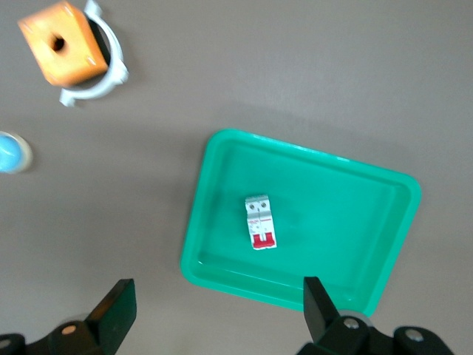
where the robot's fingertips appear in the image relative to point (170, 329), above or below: above
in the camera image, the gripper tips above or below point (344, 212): below
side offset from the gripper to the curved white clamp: left: 16.8 centimetres
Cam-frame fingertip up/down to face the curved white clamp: up
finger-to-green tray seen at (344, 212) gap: 35.2 centimetres
